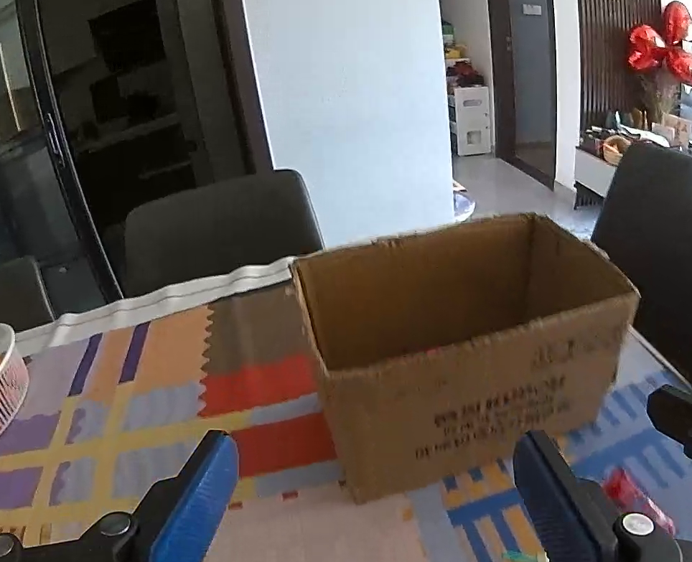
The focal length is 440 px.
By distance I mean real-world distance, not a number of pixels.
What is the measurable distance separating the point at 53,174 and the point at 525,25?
337.4 centimetres

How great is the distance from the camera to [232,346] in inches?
21.12

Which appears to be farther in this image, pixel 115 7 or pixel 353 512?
pixel 115 7

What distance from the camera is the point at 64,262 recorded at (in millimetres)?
1541

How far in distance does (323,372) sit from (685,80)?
106.73 inches

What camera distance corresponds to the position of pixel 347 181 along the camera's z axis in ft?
4.77

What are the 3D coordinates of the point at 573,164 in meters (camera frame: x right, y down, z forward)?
(1.377, -0.743, 2.385)

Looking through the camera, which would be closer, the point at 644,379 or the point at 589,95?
the point at 644,379

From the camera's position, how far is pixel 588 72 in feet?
6.71

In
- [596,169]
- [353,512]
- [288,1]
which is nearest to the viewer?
[353,512]

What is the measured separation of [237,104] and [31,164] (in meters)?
0.84

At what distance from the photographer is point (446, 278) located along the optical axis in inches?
15.64

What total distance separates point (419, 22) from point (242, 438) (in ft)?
4.31

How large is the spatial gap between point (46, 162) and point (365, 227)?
123.7 centimetres

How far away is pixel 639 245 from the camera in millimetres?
708

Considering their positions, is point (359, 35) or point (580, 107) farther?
point (580, 107)

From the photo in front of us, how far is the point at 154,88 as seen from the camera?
9.903 feet

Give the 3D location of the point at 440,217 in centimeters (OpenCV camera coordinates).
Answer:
(34.2, -23.7, 157.8)

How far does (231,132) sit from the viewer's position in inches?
56.71

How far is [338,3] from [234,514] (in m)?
1.33

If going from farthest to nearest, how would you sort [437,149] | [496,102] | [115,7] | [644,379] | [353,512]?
[496,102] > [115,7] > [437,149] > [644,379] > [353,512]

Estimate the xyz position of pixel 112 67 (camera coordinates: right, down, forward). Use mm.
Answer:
(-1856, -1715, 2848)

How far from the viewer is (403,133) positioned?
140.2 cm
